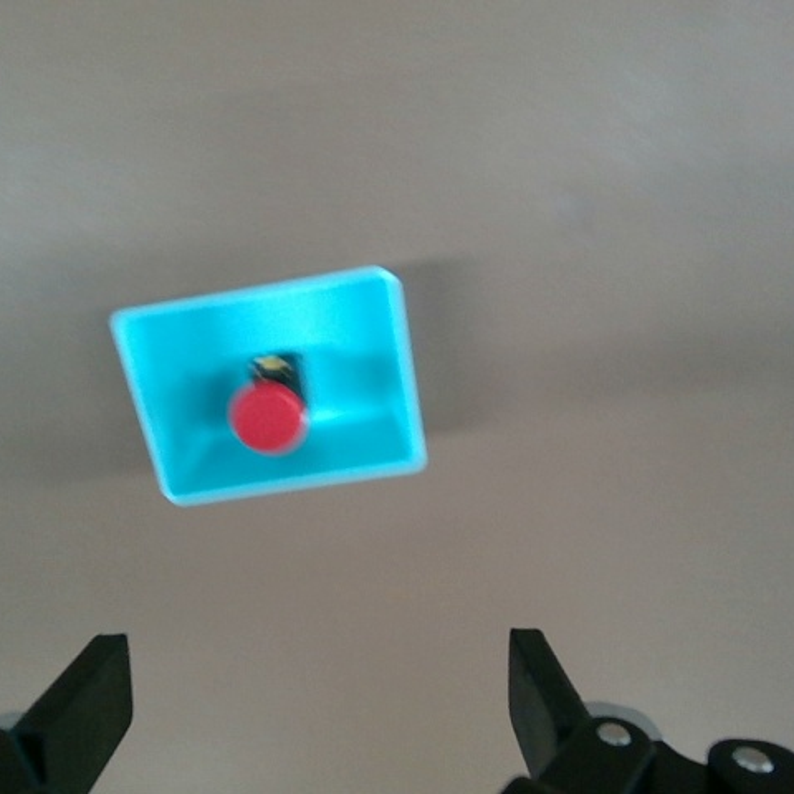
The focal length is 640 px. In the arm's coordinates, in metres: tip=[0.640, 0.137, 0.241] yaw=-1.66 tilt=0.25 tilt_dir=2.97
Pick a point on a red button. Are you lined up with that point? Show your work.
Red button: pixel (268, 414)
Going straight down, the gripper lands at: (354, 375)
Offset right in the picture ≈ -0.040 m
Offset up in the picture ≈ 0.002 m
Picture right, in the arm's axes = (cos(yaw), sin(yaw)) = (cos(-1.66), sin(-1.66)) = (-0.089, -0.996)
Picture up, in the arm's axes = (-sin(yaw), cos(yaw)) = (0.996, -0.089)
Move = offset right × picture right + offset up × picture up = -0.040 × (-0.089, -0.996) + 0.002 × (0.996, -0.089) = (0.006, 0.040) m
Goal = tip + move = (0.640, 0.137) + (0.006, 0.040) = (0.646, 0.177) m
Length of the move = √(0.006² + 0.040²) = 0.040 m
Lined up (within 0.02 m)? 0.040 ≥ 0.02, so no
